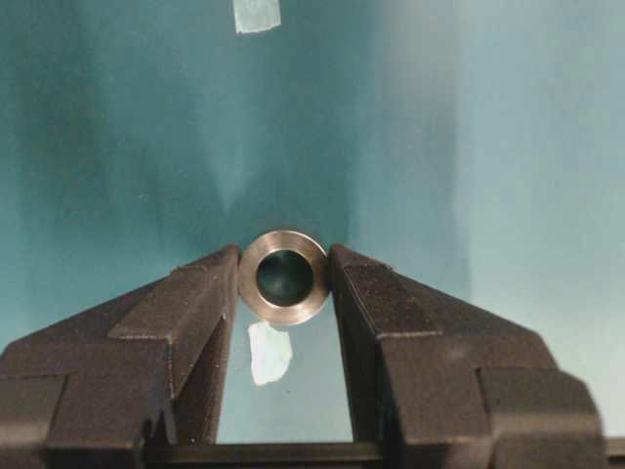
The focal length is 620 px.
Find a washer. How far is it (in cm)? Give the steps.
Location: (285, 277)
Edge pixels: (283, 231), (283, 324)
Size in the image = 324 - 231 = 93 px
Real size ≈ 2.6 cm
Depth = focal length × real size / size in the image = 620 × 2.6 / 93 = 17.3 cm
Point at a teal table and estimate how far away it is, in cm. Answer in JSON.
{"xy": [507, 146], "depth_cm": 16.5}
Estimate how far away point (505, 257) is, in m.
0.169
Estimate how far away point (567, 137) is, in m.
0.165
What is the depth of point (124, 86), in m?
0.162
